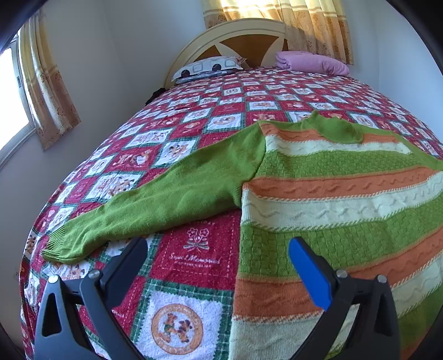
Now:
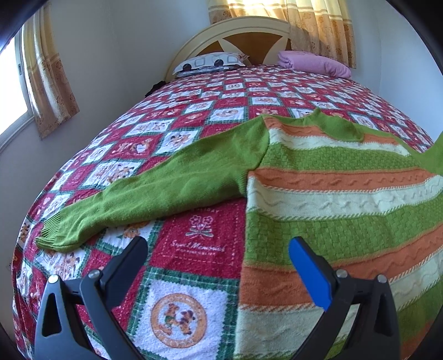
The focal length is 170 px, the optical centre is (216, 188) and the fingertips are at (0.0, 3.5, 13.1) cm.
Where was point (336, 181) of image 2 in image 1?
[334, 187]
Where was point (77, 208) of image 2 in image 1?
[81, 222]
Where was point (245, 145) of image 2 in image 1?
[242, 154]
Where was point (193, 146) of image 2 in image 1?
[191, 157]
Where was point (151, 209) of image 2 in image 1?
[150, 223]
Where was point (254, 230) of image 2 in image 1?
[247, 243]
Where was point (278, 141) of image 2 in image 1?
[274, 149]
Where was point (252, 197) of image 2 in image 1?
[246, 210]
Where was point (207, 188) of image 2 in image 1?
[203, 201]
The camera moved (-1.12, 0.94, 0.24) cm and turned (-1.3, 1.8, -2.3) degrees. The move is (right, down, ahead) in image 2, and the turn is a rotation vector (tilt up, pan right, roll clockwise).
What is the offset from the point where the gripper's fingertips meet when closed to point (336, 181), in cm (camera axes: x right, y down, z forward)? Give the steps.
Same point in image 1: (334, 187)
Lens distortion: too large to triangulate
Depth by eye ≈ 17.0 cm
Right of the camera ≈ 14.8 cm
Down from the camera ≈ -0.9 cm
Offset = (right, down, depth) - fingertips = (14.8, -0.9, 17.0) - (0.0, 3.5, 13.1) = (14.8, -4.4, 3.9) cm
Is that point where the fingertips would close? no
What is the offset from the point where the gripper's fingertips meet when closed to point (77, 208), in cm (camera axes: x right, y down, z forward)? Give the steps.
Same point in image 1: (81, 222)
Lens distortion: too large to triangulate
Depth by eye ≈ 20.8 cm
Right of the camera ≈ -22.7 cm
Down from the camera ≈ 3.3 cm
Offset = (right, down, depth) - fingertips = (-22.7, 3.3, 20.8) - (0.0, 3.5, 13.1) = (-22.7, -0.2, 7.7) cm
Is that point where the fingertips would close? no
